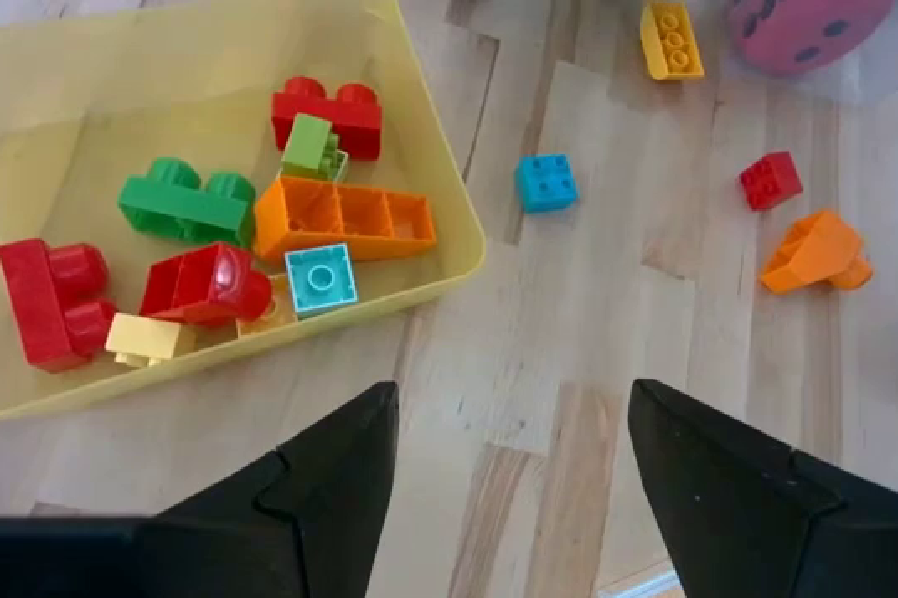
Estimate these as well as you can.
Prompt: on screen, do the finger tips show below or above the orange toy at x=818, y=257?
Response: In the photo, the finger tips are below the orange toy at x=818, y=257.

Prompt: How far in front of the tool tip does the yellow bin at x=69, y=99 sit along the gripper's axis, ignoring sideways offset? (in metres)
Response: 0.244 metres more.

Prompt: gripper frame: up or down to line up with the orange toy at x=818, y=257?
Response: Move down.

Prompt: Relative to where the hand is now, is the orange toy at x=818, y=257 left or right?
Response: I'm going with right.

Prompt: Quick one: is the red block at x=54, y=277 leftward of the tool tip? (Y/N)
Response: Y

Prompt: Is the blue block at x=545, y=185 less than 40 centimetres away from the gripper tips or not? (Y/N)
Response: Y

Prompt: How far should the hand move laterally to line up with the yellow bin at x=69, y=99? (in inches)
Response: 9.8 inches left or so.

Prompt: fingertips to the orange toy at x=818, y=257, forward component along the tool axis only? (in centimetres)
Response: Something like 26.8 centimetres.

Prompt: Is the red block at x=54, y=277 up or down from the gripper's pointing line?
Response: The gripper should go down.

